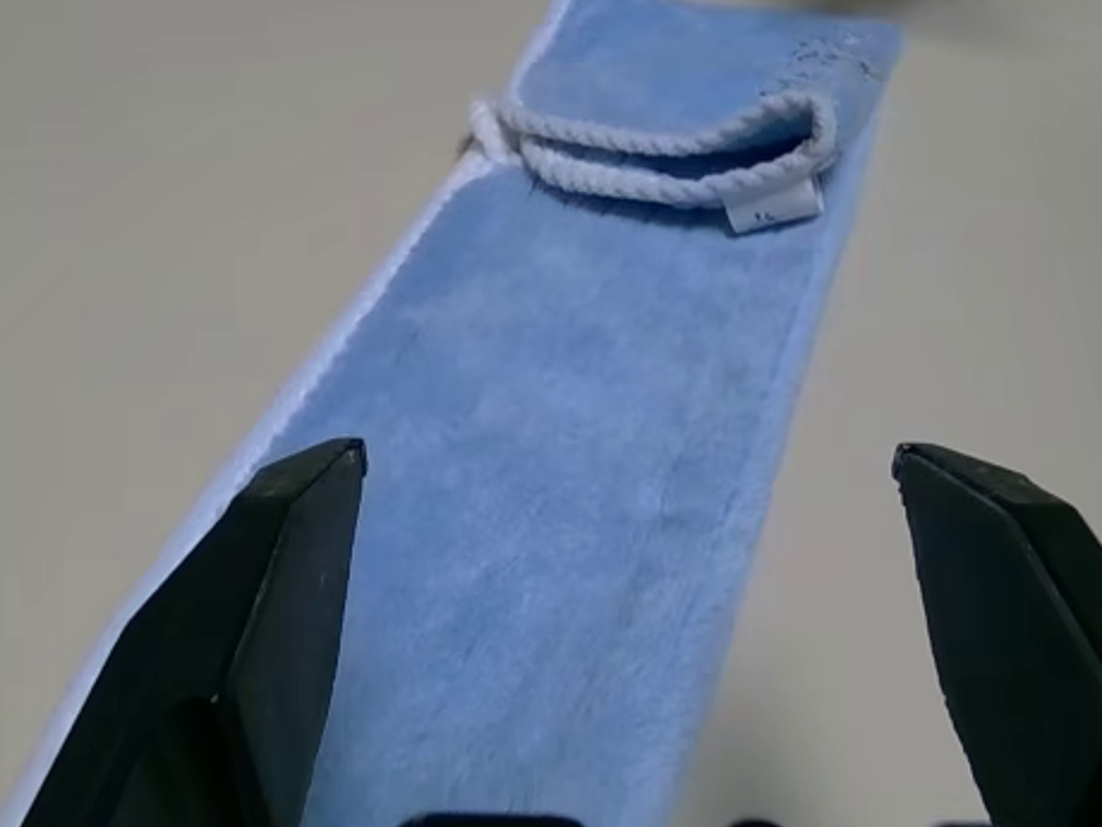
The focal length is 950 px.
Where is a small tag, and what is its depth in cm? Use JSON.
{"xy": [798, 200], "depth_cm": 26.1}
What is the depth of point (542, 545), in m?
0.206
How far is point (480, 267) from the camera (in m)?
0.261
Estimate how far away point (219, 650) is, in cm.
8.0
